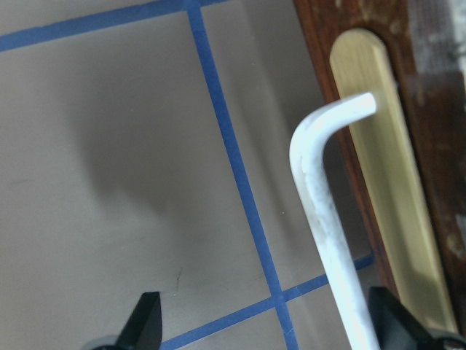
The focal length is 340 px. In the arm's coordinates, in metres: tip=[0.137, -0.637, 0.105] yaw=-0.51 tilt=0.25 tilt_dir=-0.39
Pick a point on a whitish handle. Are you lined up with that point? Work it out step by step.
Whitish handle: at (320, 212)
Where the gripper would land: (217, 239)
Offset right in the picture ≈ 0.006 m
Offset up in the picture ≈ 0.048 m
Picture right, in the arm's axes = (cos(yaw), sin(yaw)) = (cos(-0.51), sin(-0.51)) = (0.873, -0.488)
Picture up, in the arm's axes = (-sin(yaw), cos(yaw)) = (0.488, 0.873)
Move = offset right × picture right + offset up × picture up = 0.006 × (0.873, -0.488) + 0.048 × (0.488, 0.873) = (0.029, 0.039) m
Target = tip + move = (0.137, -0.637) + (0.029, 0.039) = (0.166, -0.598) m
Length of the move = √(0.029² + 0.039²) = 0.049 m
Lined up (within 0.02 m)? 0.049 ≥ 0.02, so no
